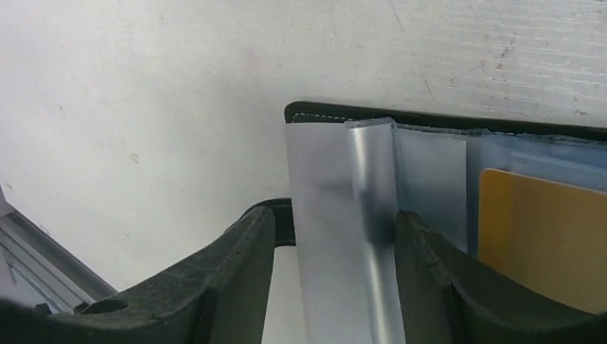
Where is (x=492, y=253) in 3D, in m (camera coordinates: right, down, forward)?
(0.054, 0.023, 0.132)

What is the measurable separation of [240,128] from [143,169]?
101mm

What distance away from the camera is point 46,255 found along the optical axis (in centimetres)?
49.6

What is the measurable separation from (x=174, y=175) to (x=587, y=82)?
0.672 feet

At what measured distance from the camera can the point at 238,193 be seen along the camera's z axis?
225 mm

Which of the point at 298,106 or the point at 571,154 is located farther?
the point at 298,106

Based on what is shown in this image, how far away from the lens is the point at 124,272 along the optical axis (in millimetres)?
364

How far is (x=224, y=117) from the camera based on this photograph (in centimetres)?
21.0

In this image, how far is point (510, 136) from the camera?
0.122m

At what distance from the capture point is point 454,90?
0.434 feet

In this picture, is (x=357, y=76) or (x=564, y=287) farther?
(x=357, y=76)

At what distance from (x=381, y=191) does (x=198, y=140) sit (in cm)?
11.2

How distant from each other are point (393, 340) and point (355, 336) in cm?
1.8

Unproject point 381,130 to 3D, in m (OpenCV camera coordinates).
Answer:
(0.024, -0.013, 0.145)

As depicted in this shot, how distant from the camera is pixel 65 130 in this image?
13.37 inches

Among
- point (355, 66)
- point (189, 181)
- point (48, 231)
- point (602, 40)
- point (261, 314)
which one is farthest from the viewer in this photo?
point (48, 231)

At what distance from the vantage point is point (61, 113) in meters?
0.335

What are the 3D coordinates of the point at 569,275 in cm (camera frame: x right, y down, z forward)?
(6.8, 2.7, 11.8)

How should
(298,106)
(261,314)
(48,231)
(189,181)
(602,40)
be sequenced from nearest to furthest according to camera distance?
(602,40)
(261,314)
(298,106)
(189,181)
(48,231)

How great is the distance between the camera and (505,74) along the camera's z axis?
12.1 centimetres

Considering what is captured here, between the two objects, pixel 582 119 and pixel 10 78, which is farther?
pixel 10 78

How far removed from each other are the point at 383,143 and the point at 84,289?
379 mm

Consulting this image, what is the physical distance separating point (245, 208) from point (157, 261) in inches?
4.67
